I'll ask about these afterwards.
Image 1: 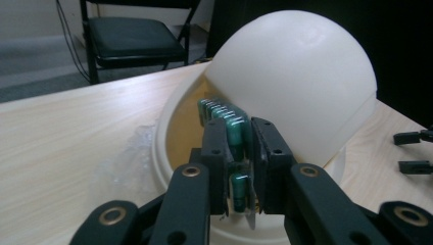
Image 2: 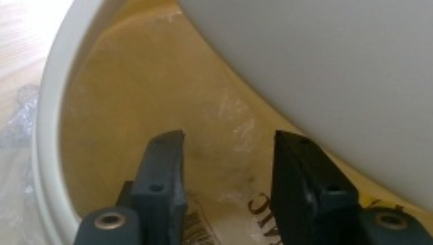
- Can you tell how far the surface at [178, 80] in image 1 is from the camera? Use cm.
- 44.4 cm.
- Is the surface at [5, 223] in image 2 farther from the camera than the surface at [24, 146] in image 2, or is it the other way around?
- The surface at [24, 146] in image 2.
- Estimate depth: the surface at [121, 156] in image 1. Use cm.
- 28.8 cm.
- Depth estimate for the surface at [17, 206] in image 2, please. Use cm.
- 20.8 cm.
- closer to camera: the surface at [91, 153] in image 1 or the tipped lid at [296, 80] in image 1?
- The tipped lid at [296, 80] in image 1.
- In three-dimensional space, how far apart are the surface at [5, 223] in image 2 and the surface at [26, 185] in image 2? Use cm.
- 2.6 cm.
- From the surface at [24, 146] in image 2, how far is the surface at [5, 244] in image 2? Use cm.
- 6.7 cm.
